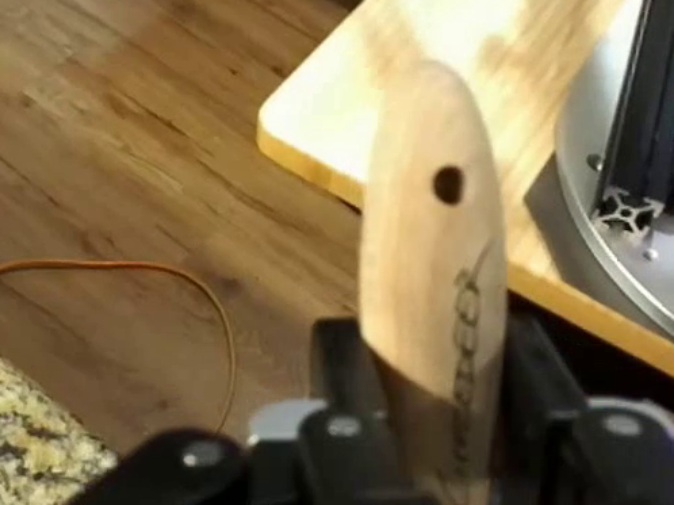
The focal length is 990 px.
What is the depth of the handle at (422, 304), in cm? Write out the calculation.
Actual size ≈ 2.3 cm
Endpoints: (358, 302), (507, 308)
Size in pixels = √((507 - 358)² + (308 - 302)²) = 149 px
Depth = focal length · actual size / size in pixels = 990 · 2.3 / 149 = 15.3 cm
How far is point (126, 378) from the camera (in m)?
1.42
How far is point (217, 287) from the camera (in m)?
1.52
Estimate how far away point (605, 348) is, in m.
0.46
